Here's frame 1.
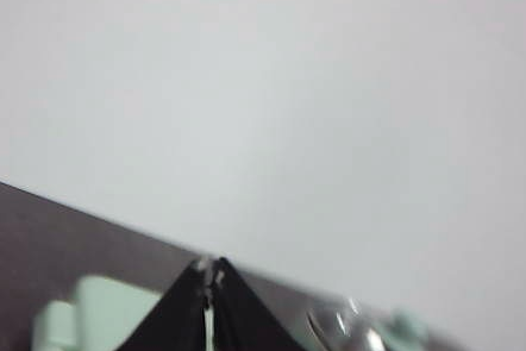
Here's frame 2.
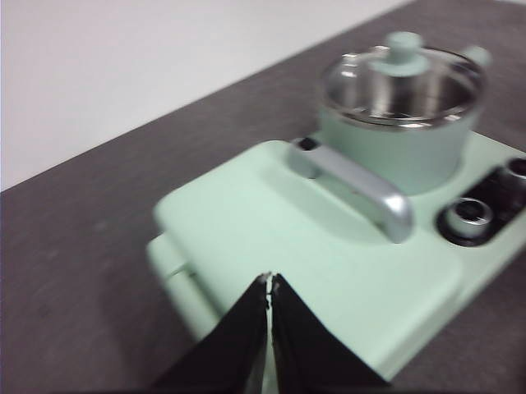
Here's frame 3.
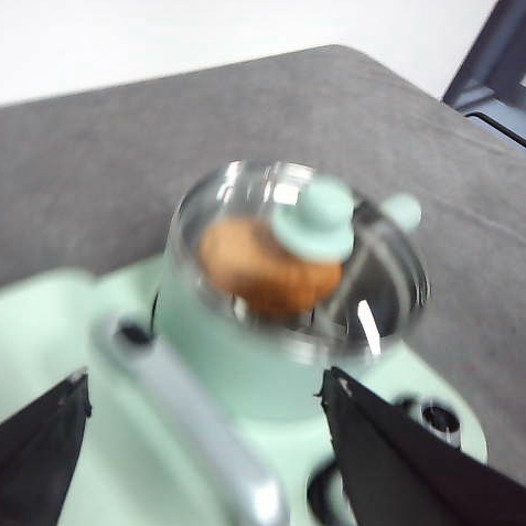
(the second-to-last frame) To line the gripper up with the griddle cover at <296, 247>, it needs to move 2.2 centimeters right.
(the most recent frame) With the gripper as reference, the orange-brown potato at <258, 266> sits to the right.
